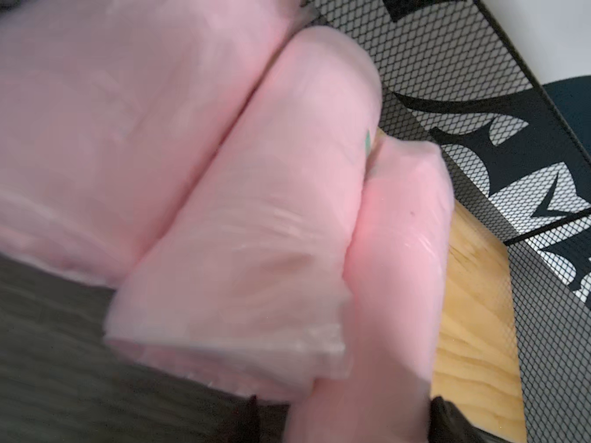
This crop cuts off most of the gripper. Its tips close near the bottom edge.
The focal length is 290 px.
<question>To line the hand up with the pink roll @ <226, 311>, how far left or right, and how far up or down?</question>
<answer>Approximately 0.02 meters left and 0.05 meters up.</answer>
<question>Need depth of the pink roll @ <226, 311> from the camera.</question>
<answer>0.06 meters, roughly.</answer>
